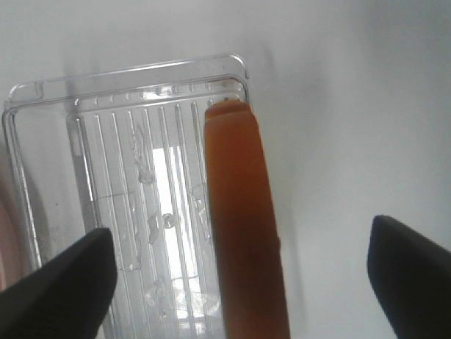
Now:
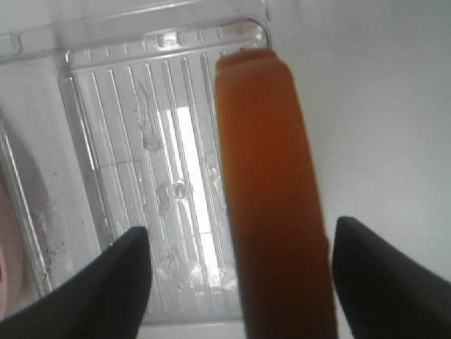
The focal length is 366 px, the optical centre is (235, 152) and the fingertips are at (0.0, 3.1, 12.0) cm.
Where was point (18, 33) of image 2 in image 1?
[41, 82]
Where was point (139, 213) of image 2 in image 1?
[130, 242]
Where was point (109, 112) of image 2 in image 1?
[109, 149]
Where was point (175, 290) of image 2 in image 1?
[160, 315]
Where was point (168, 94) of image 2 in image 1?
[162, 134]
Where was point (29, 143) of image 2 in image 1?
[38, 175]
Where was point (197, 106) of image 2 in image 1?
[187, 146]
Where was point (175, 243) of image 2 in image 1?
[163, 270]
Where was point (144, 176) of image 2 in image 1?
[137, 206]
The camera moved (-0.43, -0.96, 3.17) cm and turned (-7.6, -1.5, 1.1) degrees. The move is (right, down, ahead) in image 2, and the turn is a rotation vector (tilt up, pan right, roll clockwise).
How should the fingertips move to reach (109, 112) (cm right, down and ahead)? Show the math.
In image 1: (109, 149)
Lens distortion: small
With the camera's turn undone = (109, 149) rotated by (7.6, 1.5, -1.1) degrees = (118, 103)
Parallax in x = 118 - 109 = 9 px, too small to triangulate
Depth ~ 21.0 cm
Right of the camera = (x - centre x) * depth / focal length = (109 - 235) * 21.0 / 366 = -7.2 cm
Down from the camera = (y - centre y) * depth / focal length = (112 - 152) * 21.0 / 366 = -2.3 cm
Offset = (right, down, depth) - fingertips = (-7.2, -2.3, 21.0) - (0.0, 3.1, 12.0) = (-7.2, -5.4, 9.0) cm
Between the fingers? no
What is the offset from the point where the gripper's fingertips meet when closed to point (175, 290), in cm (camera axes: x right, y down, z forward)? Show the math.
In image 1: (160, 315)
Lens distortion: small
With the camera's turn undone = (160, 315) rotated by (7.6, 1.5, -1.1) degrees = (176, 260)
Parallax in y = 260 - 290 = -30 px
Pixels from centre = 260 - 152 = 108 px
Depth = (focal length * move down - pixels from centre * move ahead) / parallax = (366 * (-0.96) - 108 * 3.17) / (-30) = (-351.36 - 342.36) / (-30) = -693.72 / (-30) = 23.1 cm
Right of the camera = (x - centre x) * depth / focal length = (175 - 235) * 23.1 / 366 = -3.8 cm
Down from the camera = (y - centre y) * depth / focal length = (290 - 152) * 23.1 / 366 = 8.7 cm
Offset = (right, down, depth) - fingertips = (-3.8, 8.7, 23.1) - (0.0, 3.1, 12.0) = (-3.8, 5.6, 11.1) cm
Between the fingers? no
